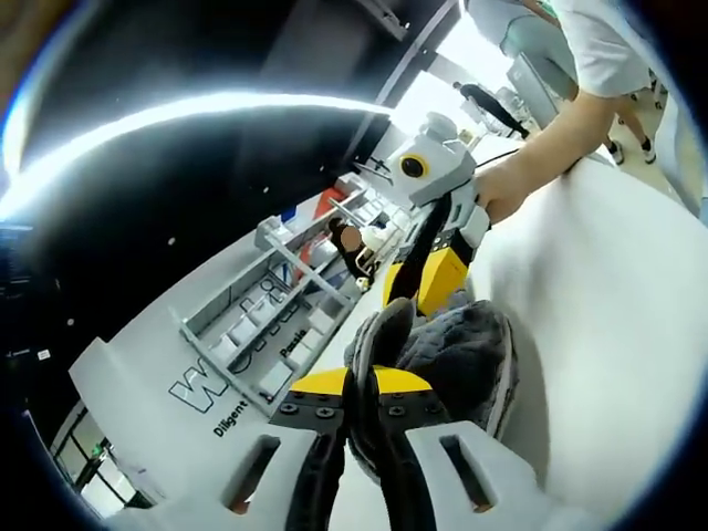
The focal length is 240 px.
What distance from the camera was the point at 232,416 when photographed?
187.7 centimetres

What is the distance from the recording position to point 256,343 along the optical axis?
99.78 inches

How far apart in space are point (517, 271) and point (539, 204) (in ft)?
0.392

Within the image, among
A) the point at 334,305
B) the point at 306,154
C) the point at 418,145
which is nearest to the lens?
the point at 418,145

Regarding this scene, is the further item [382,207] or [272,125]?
[382,207]

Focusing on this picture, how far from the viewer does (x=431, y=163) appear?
0.771ft

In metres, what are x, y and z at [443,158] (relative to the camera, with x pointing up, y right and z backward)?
(0.117, 0.094, -0.227)

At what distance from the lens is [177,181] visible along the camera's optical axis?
5.694ft

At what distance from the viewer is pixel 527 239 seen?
230 millimetres

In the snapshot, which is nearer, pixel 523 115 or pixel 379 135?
pixel 523 115

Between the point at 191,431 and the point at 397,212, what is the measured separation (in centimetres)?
286.1

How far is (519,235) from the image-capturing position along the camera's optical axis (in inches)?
10.00

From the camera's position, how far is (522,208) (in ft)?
0.937

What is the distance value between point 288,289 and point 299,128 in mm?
2425

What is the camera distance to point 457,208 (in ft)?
0.671

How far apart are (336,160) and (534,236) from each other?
17.572 feet

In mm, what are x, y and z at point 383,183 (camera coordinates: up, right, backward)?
(2145, 670, -5882)
